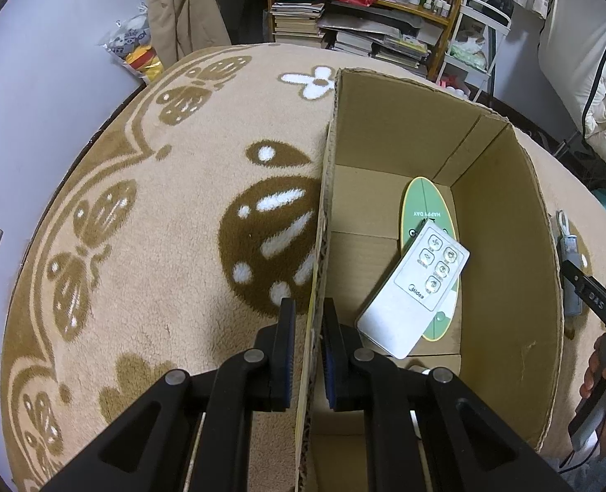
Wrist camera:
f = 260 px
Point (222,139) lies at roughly 25 centimetres from the camera.
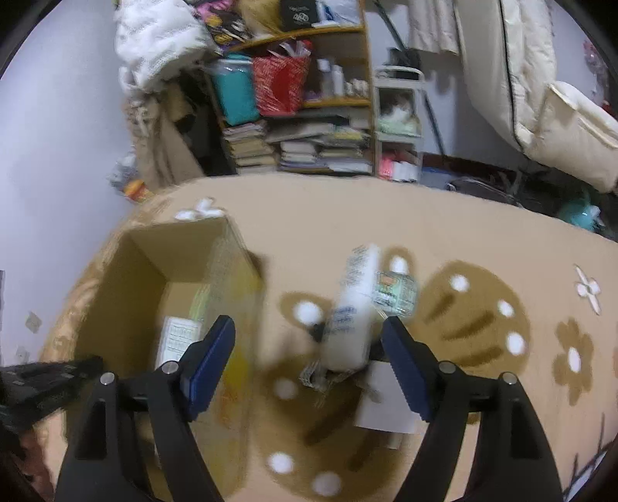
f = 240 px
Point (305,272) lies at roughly 29 centimetres from the camera.
